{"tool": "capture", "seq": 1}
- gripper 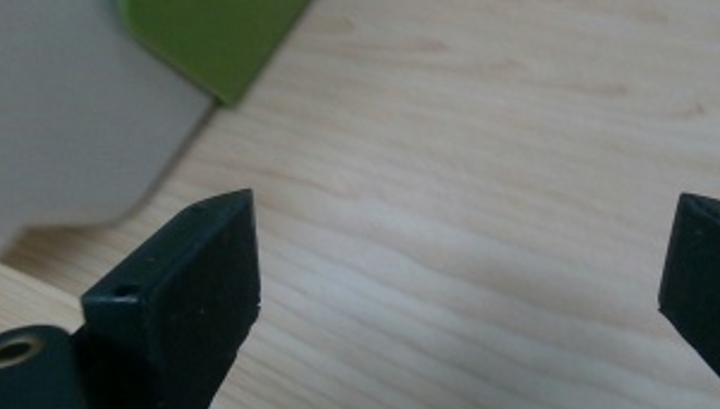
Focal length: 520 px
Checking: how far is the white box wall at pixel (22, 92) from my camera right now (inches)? 6.0 inches
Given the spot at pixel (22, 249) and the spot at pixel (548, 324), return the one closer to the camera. the spot at pixel (548, 324)
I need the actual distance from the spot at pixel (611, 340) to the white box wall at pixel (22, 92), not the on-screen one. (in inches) 7.5 inches
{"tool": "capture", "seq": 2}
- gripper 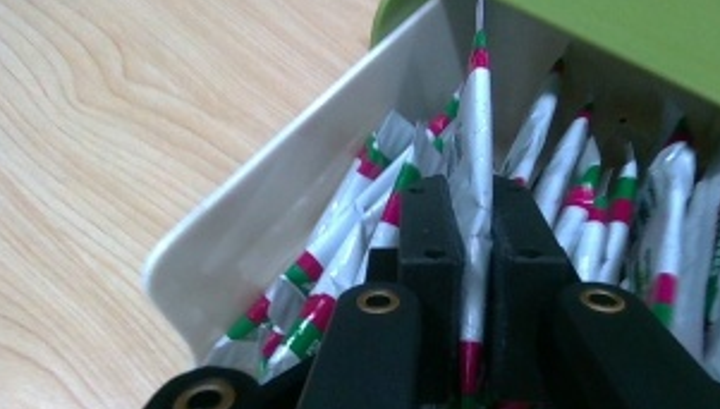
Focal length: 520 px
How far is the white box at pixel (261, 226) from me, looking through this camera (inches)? 4.7 inches
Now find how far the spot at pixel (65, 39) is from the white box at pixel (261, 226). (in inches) 9.9 inches
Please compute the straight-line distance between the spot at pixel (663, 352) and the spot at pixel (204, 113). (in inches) 9.8 inches
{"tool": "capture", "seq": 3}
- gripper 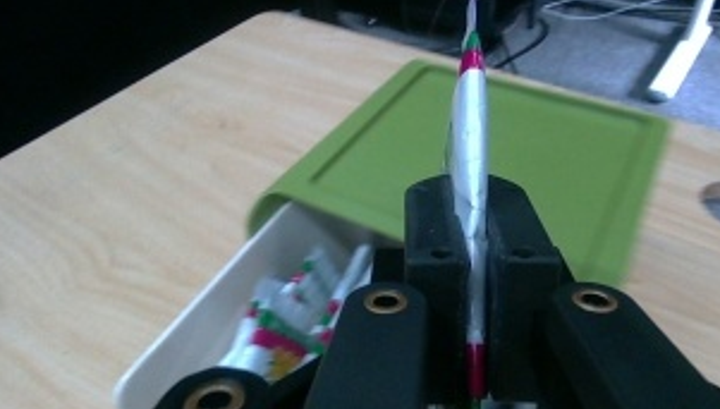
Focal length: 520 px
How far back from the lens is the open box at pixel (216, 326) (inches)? 8.2 inches
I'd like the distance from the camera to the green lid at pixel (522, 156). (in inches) 8.8 inches
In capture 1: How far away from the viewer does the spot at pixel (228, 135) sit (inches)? 9.0 inches
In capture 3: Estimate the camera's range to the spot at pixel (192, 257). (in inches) 14.8 inches
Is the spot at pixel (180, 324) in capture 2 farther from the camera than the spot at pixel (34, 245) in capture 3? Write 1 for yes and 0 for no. 0
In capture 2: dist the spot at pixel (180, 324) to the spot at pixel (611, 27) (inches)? 4.5 inches
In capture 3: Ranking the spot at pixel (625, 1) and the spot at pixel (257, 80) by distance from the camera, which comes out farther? the spot at pixel (625, 1)
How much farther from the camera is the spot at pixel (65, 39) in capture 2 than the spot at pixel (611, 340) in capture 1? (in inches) 5.6 inches
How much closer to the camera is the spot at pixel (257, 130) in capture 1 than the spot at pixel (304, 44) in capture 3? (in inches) 14.3 inches
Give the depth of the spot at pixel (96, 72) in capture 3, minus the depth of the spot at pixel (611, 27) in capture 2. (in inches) 38.5 inches
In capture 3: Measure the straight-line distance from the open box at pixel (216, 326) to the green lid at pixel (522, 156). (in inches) 5.7 inches
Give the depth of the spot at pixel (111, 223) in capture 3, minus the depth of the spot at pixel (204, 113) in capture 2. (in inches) 5.5 inches
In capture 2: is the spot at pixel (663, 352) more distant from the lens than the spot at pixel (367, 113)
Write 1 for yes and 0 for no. 0
